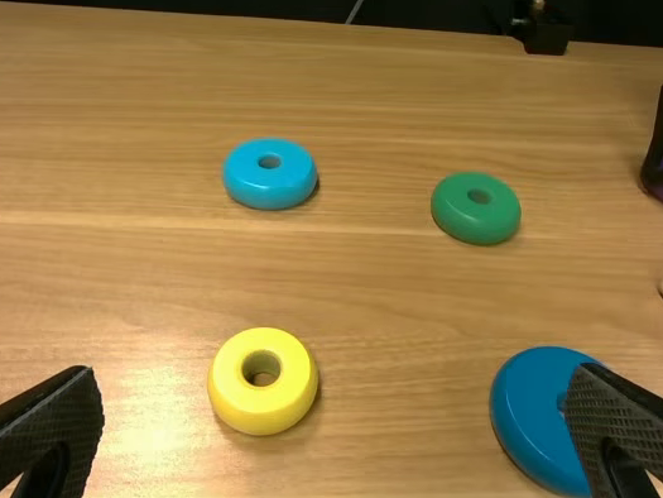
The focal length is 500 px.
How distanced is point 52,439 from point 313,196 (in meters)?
0.28

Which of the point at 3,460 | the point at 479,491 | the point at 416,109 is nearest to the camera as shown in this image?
the point at 3,460

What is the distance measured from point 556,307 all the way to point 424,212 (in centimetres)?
10.1

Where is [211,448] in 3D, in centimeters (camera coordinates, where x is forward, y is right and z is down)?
(21.1, -5.1, 8.4)

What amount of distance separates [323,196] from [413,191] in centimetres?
6.4

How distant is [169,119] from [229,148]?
0.210ft

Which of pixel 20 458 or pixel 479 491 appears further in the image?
pixel 479 491

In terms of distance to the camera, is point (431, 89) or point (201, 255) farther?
point (431, 89)

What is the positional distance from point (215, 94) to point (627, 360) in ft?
1.19

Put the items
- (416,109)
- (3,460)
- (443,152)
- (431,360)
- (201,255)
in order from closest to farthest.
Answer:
1. (3,460)
2. (431,360)
3. (201,255)
4. (443,152)
5. (416,109)

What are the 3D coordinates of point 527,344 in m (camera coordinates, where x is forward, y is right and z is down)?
(0.263, 0.103, 0.050)

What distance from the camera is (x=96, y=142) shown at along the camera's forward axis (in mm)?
360

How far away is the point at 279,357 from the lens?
0.728 feet

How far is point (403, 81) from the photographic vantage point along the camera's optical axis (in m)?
0.47

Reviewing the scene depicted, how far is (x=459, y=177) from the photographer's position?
0.33m

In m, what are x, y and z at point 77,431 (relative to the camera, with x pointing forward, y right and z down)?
(0.075, -0.038, 0.027)

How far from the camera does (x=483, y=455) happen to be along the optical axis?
0.22m

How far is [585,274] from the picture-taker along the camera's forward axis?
304 mm

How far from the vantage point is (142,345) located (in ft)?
0.80

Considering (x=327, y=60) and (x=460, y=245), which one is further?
(x=327, y=60)

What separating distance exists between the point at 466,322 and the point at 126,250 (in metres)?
0.20

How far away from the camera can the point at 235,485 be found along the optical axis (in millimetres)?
201

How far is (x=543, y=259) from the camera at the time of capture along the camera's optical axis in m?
0.31
